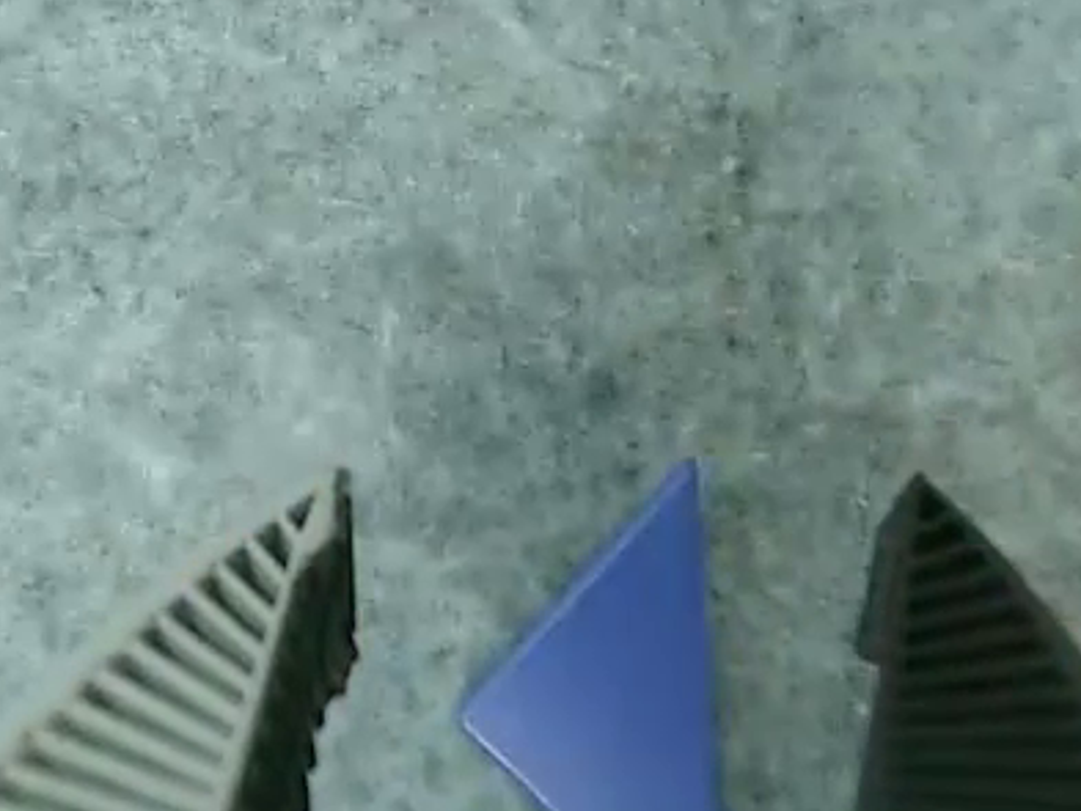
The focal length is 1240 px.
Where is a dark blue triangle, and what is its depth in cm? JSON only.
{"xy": [623, 718], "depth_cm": 16.5}
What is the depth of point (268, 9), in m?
0.185
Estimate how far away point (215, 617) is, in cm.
10.1
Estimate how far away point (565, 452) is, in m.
0.178
